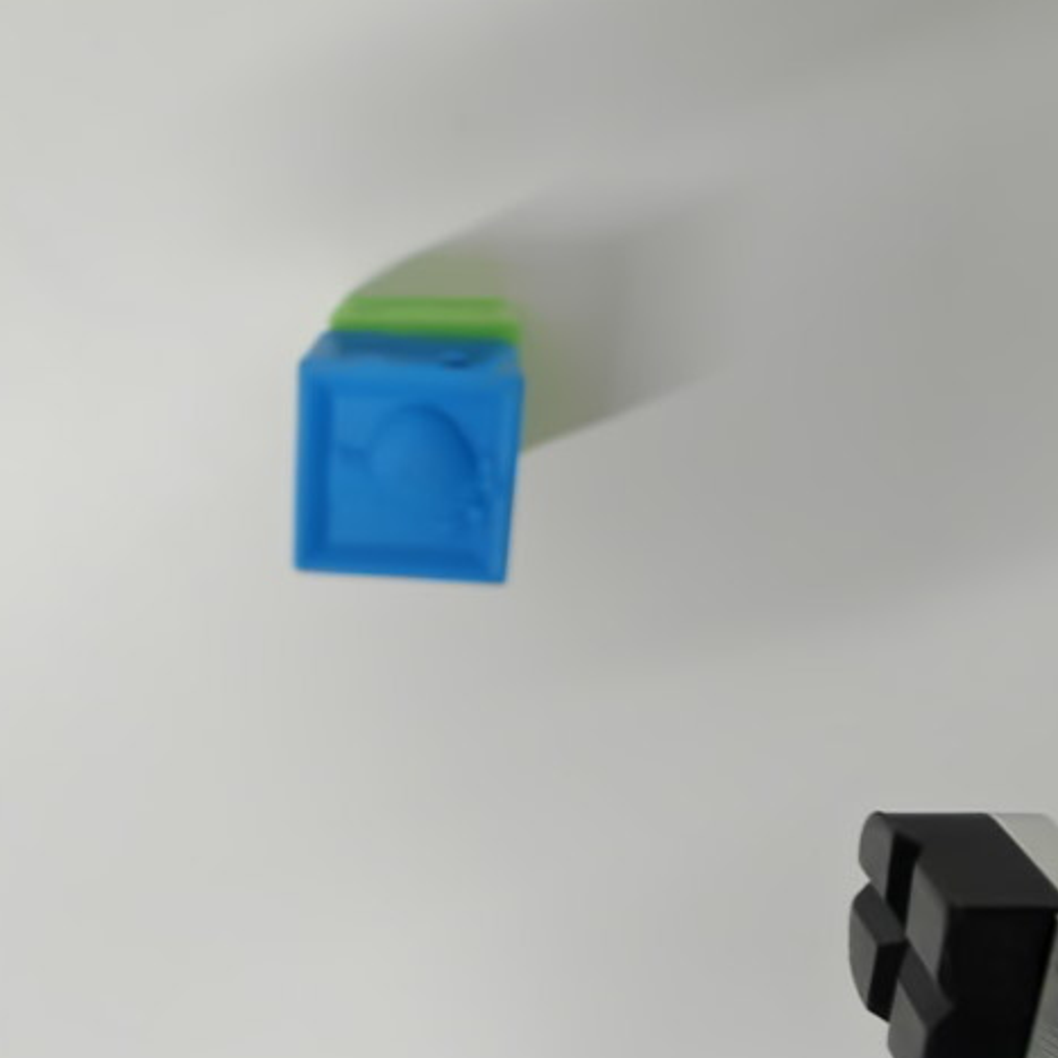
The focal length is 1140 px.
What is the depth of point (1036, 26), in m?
0.344
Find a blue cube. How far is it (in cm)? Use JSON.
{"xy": [411, 417], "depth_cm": 27.6}
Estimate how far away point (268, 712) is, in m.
0.410
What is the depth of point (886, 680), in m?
0.406
